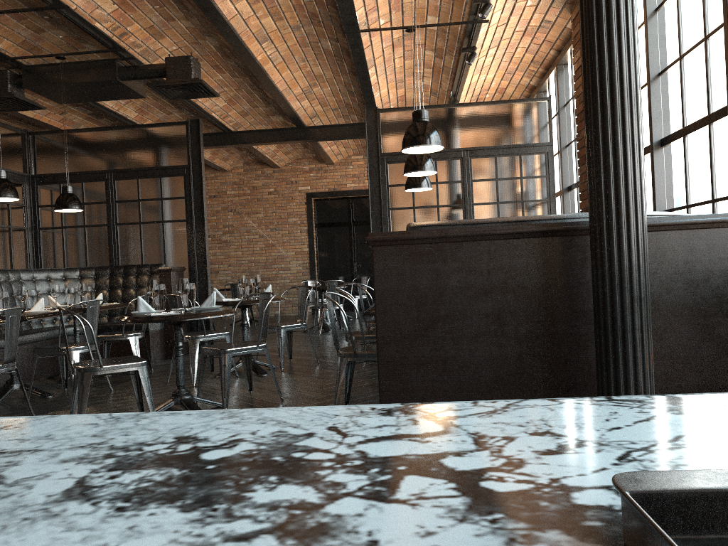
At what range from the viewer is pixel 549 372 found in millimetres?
2625

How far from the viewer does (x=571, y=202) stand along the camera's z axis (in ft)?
25.6

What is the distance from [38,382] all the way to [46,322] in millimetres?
1239

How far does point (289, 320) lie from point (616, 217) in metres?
11.4

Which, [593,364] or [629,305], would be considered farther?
[593,364]

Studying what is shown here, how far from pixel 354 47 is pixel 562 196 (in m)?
3.14

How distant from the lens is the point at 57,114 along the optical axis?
381 inches

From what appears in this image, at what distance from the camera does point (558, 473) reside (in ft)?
0.97

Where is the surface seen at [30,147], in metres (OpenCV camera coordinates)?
(-4.48, -1.69, 8.48)

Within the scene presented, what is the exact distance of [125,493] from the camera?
299 millimetres

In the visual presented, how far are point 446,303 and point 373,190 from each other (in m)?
5.68

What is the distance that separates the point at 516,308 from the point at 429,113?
594 cm

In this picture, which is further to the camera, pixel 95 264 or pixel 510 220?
pixel 95 264

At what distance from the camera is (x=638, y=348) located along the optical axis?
2.28 metres

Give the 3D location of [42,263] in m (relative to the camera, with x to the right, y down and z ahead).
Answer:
(-4.33, -0.13, 8.49)

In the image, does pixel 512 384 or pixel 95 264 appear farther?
pixel 95 264

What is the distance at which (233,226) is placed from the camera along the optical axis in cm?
1495

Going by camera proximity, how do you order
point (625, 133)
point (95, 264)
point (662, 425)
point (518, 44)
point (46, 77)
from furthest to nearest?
point (95, 264) > point (518, 44) > point (46, 77) > point (625, 133) > point (662, 425)

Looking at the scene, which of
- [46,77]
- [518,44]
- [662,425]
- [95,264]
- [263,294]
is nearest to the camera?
[662,425]

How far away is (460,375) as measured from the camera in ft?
8.70

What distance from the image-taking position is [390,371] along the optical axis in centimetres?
267

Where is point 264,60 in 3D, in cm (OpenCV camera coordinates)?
(-117, -252, 747)

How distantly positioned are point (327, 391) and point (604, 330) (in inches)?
127
